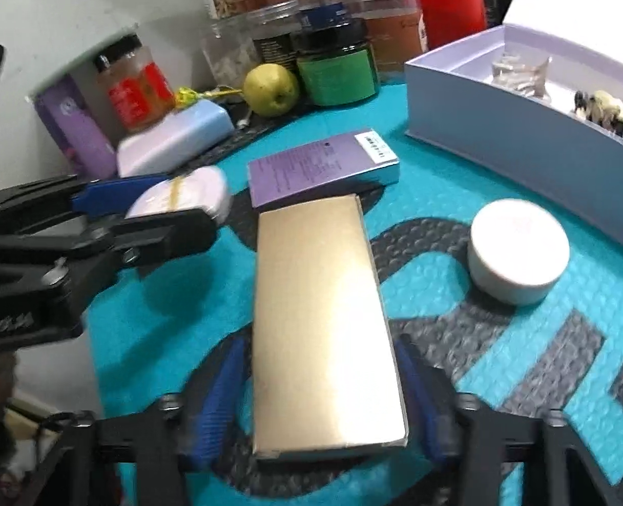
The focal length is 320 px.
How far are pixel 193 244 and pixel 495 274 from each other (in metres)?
0.122

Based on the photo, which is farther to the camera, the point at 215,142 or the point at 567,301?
the point at 215,142

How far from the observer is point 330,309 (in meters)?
0.101

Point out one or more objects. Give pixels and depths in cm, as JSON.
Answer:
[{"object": "teal mat", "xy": [504, 366], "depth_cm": 10.6}, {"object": "gold box", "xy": [325, 315], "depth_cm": 9.9}]

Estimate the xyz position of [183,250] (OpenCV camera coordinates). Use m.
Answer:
(-0.049, -0.001, 0.115)

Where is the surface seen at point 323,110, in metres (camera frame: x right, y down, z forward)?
(0.011, -0.133, 0.274)

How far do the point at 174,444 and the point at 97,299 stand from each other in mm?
171

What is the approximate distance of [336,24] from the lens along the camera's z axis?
0.710 ft

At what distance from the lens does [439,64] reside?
197 mm

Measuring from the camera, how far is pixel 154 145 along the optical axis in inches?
10.25

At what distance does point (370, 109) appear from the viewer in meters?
0.256

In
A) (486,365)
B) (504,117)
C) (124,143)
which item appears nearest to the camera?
(486,365)

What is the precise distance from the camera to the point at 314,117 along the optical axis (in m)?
0.269

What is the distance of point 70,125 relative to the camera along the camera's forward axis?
0.812 ft

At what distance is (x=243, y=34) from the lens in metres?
0.290

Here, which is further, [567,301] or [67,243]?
[567,301]

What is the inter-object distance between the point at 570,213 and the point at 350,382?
16.6 centimetres

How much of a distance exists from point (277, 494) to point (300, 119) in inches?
11.03
